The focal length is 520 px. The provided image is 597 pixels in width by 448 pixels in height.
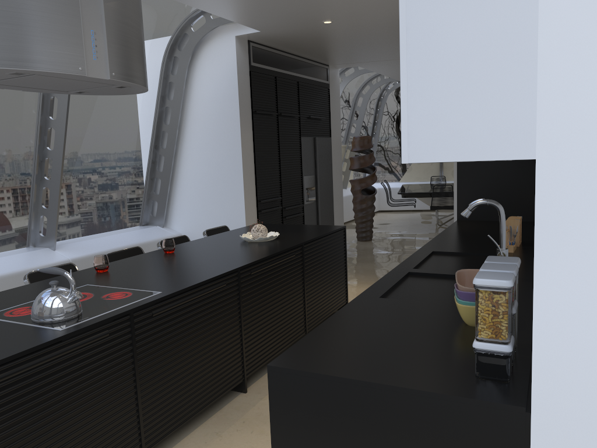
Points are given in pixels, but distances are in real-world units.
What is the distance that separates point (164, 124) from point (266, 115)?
1.24 m

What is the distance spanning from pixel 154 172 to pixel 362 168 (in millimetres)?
4050

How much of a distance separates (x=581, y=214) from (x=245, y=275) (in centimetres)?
240

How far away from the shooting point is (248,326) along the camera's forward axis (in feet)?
11.4

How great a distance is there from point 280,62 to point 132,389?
5.99 meters

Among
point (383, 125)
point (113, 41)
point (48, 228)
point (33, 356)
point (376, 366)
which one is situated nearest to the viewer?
point (376, 366)

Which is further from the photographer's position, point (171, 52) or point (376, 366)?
point (171, 52)

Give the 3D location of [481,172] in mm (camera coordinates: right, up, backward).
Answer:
(1733, 484, -4903)

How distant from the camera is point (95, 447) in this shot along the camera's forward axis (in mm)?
2312

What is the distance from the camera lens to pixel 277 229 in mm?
4949

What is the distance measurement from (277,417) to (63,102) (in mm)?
4135

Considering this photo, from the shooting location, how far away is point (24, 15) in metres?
2.06

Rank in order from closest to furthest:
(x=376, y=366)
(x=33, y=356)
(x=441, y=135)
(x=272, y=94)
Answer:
(x=441, y=135) → (x=376, y=366) → (x=33, y=356) → (x=272, y=94)

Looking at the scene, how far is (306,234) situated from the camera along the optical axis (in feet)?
14.9

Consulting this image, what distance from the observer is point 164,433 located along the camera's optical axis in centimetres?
274

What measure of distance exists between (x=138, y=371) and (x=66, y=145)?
3.53 m

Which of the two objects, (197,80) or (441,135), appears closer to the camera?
(441,135)

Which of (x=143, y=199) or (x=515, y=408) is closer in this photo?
(x=515, y=408)

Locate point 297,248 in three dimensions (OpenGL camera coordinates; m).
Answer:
(-0.01, -0.19, -4.09)

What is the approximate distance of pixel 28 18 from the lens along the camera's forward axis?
6.78 ft

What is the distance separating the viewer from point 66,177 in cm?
542

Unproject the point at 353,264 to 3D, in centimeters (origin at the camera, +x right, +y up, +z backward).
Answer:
(77, -57, -725)

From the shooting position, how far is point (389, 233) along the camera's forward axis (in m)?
9.89
